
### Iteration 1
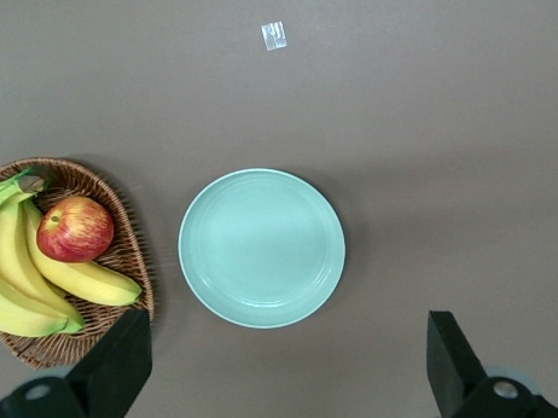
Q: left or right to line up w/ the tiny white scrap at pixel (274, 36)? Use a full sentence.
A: Aligning the TCP with the tiny white scrap at pixel (274, 36) requires a shift to the left.

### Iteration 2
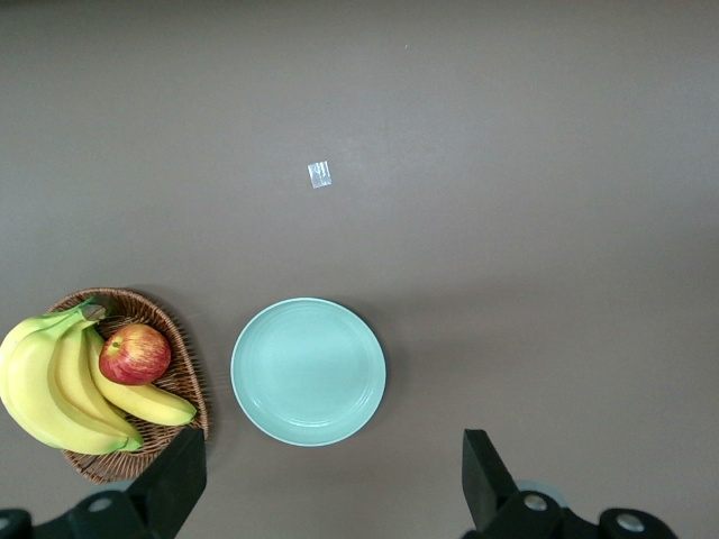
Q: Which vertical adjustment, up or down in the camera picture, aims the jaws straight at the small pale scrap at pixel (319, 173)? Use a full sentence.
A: From the wrist cam's viewpoint, getting the tool on the small pale scrap at pixel (319, 173) means going up.
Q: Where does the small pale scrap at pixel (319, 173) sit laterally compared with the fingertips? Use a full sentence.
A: The lateral offset of the small pale scrap at pixel (319, 173) from the gripper fingertips is 45 millimetres left.
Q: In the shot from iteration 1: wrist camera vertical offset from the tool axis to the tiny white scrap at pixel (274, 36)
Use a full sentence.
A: The gripper's vertical error to the tiny white scrap at pixel (274, 36), expressed in its own frame, is 153 millimetres up.

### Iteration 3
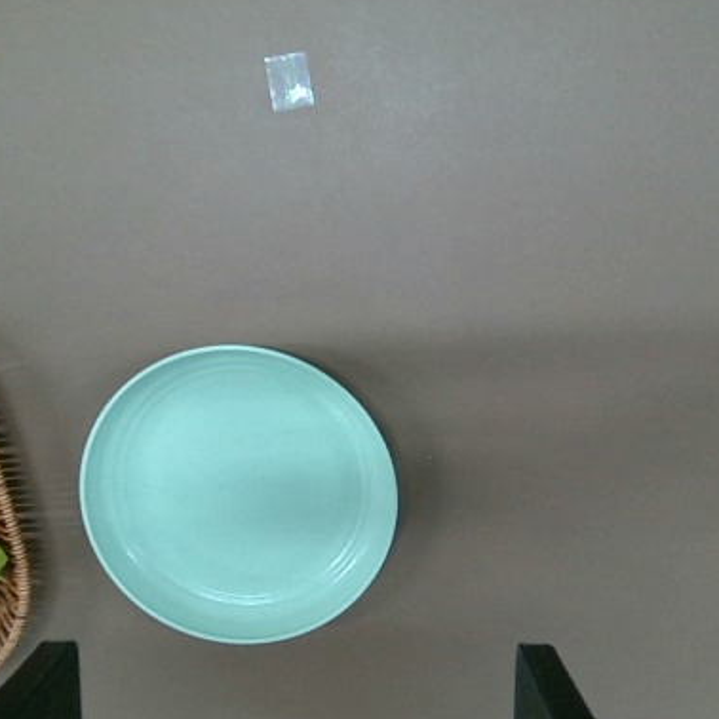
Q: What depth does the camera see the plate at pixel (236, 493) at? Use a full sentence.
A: The plate at pixel (236, 493) appears at a camera distance of 480 millimetres.
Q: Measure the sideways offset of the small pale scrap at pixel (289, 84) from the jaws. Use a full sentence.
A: Seen from the wrist camera, the small pale scrap at pixel (289, 84) is offset from the fingertips by 23 millimetres left.
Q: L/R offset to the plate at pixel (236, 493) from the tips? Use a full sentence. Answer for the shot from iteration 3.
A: For the fingers to line up with the plate at pixel (236, 493), the hand should shift 62 millimetres left.

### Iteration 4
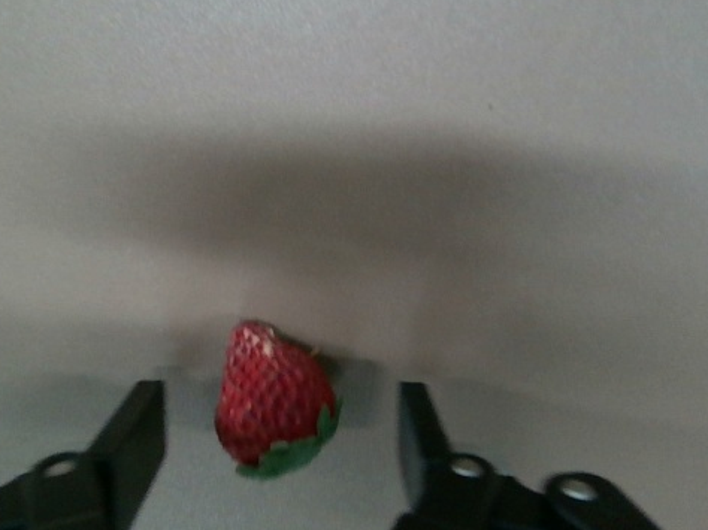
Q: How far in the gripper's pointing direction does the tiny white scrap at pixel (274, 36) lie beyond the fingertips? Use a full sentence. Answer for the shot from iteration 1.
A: The approach-axis offset between the TCP and the tiny white scrap at pixel (274, 36) is 397 millimetres.
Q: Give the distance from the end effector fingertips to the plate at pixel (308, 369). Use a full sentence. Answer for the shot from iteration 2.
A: The distance separating the plate at pixel (308, 369) from the fingertips is 422 millimetres.
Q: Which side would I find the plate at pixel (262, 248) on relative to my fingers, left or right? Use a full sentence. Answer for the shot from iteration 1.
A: Aligning the TCP with the plate at pixel (262, 248) requires a shift to the left.
